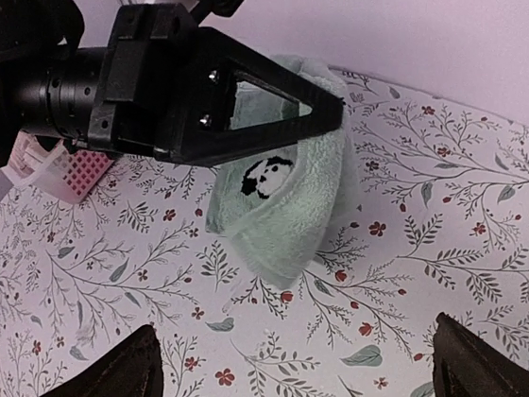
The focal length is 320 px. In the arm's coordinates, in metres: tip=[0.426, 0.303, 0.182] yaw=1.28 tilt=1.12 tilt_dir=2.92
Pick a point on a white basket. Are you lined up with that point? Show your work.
White basket: pixel (66, 176)
Going straight down, the gripper lands at: (331, 376)
Offset right in the image ≈ -0.319 m
Offset up in the image ≈ 0.210 m
Image right, in the arm's axes = (cos(yaw), sin(yaw)) = (cos(1.28), sin(1.28)) = (0.287, 0.958)
Image up, in the arm's axes = (-sin(yaw), cos(yaw)) = (-0.958, 0.287)
Move = offset right × image right + offset up × image up = -0.319 × (0.287, 0.958) + 0.210 × (-0.958, 0.287) = (-0.293, -0.245) m
Target = tip + move = (0.426, 0.303) + (-0.293, -0.245) = (0.133, 0.058) m
Distance to move = √((-0.293)² + (-0.245)²) = 0.382 m
Lined up (within 0.02 m)? 0.382 ≥ 0.02, so no
